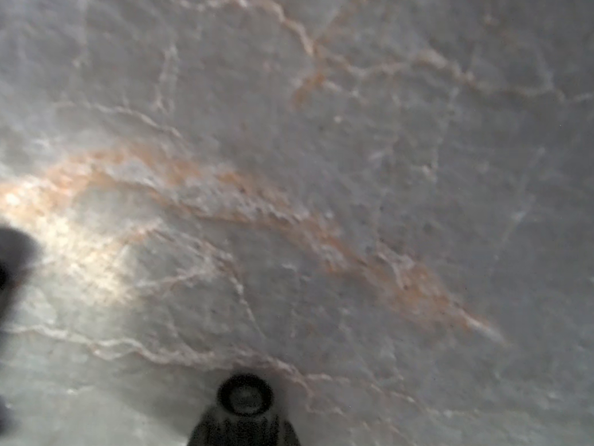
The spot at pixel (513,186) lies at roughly 82 millimeters from the camera.
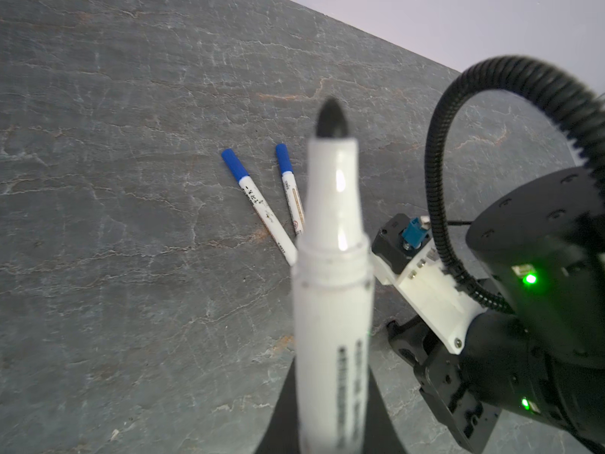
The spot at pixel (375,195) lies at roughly 324 millimeters from the camera.
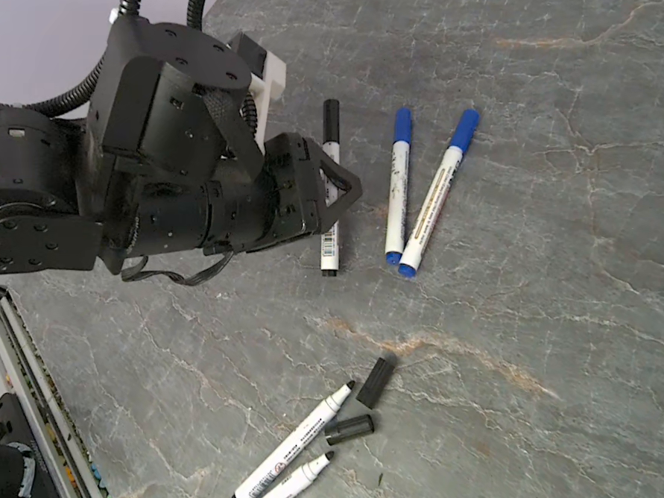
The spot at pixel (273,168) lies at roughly 340 millimeters from the camera.
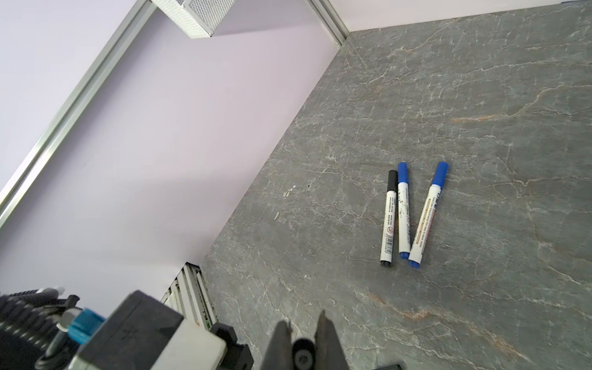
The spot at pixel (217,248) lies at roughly 690 millimeters from the camera.
